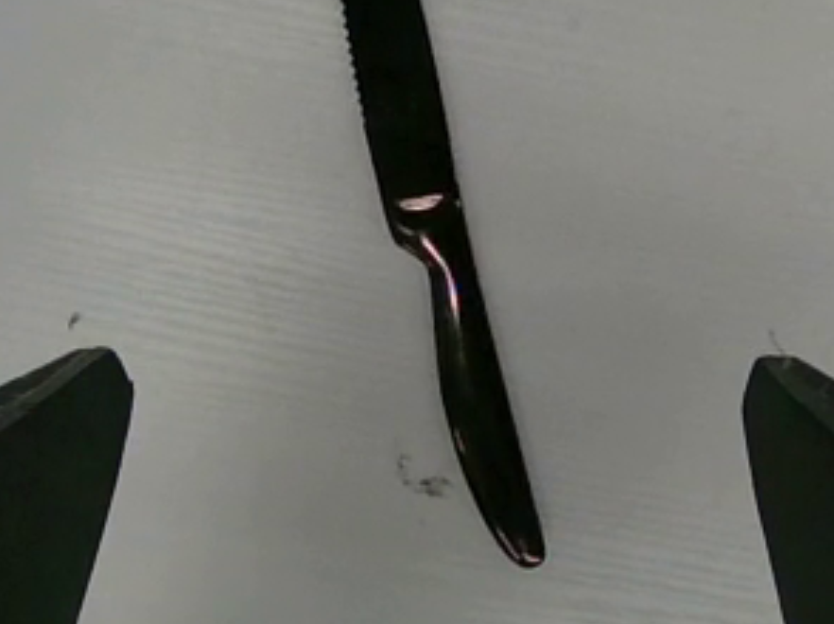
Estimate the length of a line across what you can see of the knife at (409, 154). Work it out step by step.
Physical size: about 1.9 cm
Opposite edges: (374, 163), (449, 146)
Size in the image = sqrt((449 - 374)^2 + (163 - 146)^2) = 77 px
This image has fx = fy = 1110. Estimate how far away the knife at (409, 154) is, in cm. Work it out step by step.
Distance = focal length * physical size / size in the image = 1110 * 1.9 / 77 = 27.4 cm
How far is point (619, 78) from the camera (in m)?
0.27
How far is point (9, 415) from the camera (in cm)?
11.5
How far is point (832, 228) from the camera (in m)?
0.28
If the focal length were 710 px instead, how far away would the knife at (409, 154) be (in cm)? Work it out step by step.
Distance = focal length * physical size / size in the image = 710 * 1.9 / 77 = 17.5 cm
